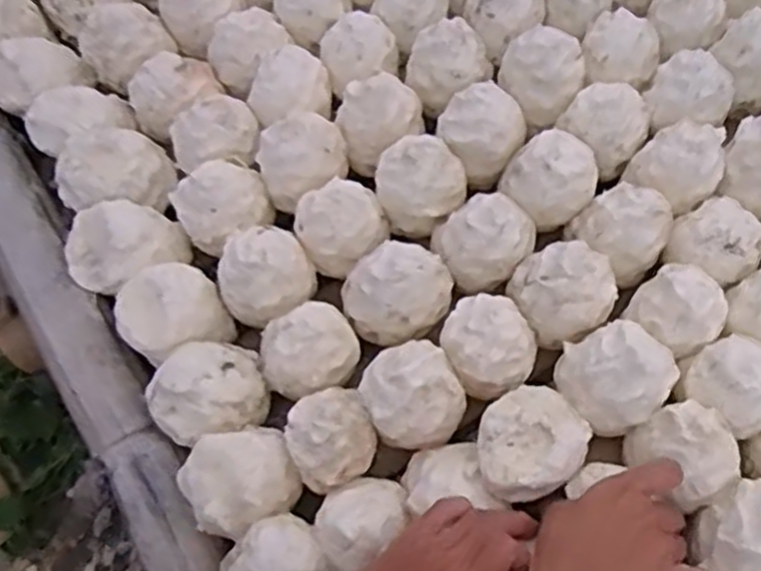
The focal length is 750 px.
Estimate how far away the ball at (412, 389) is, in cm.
64.7
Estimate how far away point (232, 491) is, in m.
0.585
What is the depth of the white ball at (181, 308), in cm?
70.1
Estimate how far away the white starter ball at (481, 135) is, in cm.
74.1
